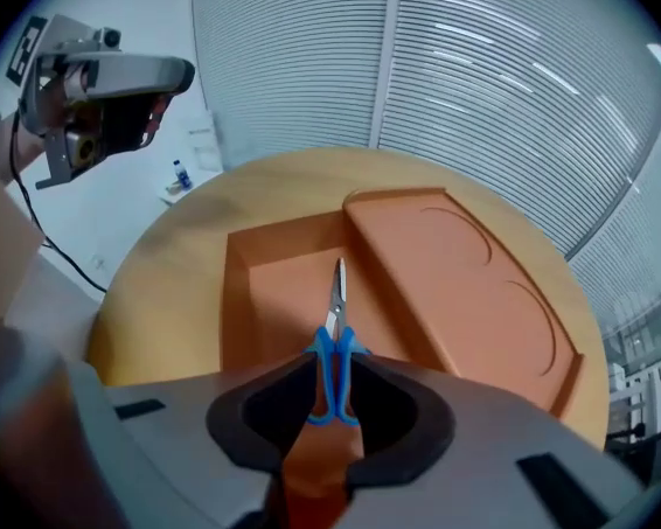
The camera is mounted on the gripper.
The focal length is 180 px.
The distance between the lens and the surface at 328,223 is 0.187 m.
The Euclidean distance from the surface at 378,222 to the surface at 209,339 measures 0.196 m.
The Euclidean distance from the surface at 328,223 to the surface at 391,338 measures 0.131 m.
The surface at 391,338 sits 0.146 m from the camera.
In this photo, of the surface at 419,306 and the surface at 378,222, the one closer to the camera is the surface at 419,306.
